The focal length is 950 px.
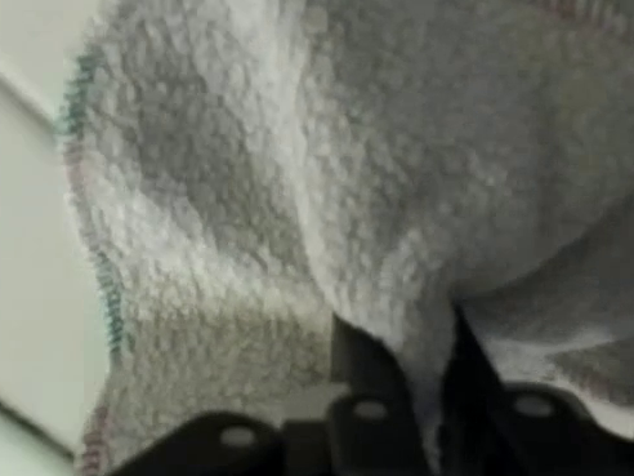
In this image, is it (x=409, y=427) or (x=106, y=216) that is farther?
(x=106, y=216)

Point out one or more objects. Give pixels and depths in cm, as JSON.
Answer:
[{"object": "white towel", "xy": [384, 133], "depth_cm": 14.3}]

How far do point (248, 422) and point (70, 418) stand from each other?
0.318 feet

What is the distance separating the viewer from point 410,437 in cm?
12.2

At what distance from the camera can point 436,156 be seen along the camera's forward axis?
0.146m

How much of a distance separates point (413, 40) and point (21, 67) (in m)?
0.065

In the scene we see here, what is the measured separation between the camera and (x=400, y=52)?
0.140 meters

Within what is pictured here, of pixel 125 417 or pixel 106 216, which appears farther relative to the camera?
pixel 125 417

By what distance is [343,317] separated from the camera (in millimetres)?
153

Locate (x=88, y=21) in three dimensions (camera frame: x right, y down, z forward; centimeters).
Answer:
(-3.7, -3.5, 15.1)

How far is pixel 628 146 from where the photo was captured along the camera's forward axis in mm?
154

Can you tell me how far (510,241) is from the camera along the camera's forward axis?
0.501 feet

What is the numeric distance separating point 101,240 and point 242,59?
3.9 cm

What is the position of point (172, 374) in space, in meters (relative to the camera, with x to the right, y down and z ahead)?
(-0.026, 0.025, 0.170)

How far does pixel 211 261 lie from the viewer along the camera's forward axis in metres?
0.157

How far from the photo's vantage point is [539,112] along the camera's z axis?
0.488ft

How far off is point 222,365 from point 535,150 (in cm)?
6.5

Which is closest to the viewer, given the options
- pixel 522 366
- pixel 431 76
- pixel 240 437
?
pixel 240 437
